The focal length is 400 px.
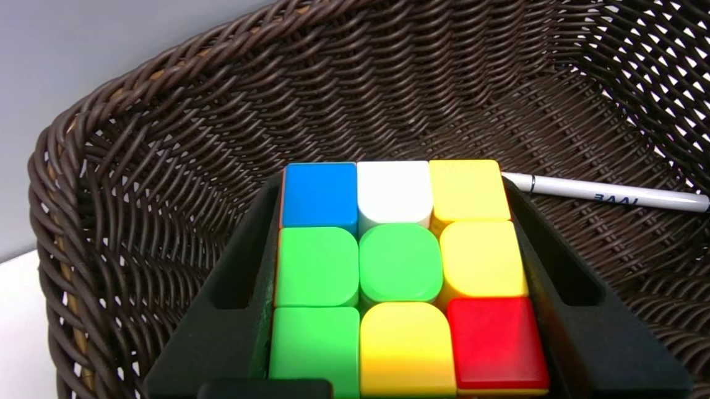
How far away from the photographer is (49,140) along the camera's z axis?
0.479ft

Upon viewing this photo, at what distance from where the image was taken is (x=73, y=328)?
0.407 feet

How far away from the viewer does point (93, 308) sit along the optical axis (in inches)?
4.90

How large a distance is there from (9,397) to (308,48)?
0.819ft

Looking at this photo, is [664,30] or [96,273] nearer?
[96,273]

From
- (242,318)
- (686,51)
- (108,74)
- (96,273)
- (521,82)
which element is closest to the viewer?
(242,318)

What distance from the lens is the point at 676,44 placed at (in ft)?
0.631

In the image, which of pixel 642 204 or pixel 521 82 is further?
pixel 521 82

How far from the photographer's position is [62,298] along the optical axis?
5.00 inches

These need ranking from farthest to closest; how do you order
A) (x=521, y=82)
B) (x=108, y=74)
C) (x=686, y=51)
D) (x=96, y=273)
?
(x=521, y=82) > (x=686, y=51) > (x=108, y=74) > (x=96, y=273)

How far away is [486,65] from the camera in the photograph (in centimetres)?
22.2

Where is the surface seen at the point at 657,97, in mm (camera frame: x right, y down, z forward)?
(160, -54, 210)

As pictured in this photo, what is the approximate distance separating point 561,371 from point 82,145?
16.6cm

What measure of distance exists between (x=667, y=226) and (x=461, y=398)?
0.192 m

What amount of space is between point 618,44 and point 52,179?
0.274 meters

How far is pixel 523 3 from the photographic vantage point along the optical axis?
19.6 cm

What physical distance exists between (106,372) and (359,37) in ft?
0.506

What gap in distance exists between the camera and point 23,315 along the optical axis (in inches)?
9.27

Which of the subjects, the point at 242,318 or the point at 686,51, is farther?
the point at 686,51

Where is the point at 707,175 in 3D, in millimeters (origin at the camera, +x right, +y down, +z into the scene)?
(177, -12, 200)

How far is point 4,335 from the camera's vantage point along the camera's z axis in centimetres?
23.2

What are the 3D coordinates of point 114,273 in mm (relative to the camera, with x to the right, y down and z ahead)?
(-85, 26, 139)

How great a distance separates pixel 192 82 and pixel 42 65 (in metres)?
0.054
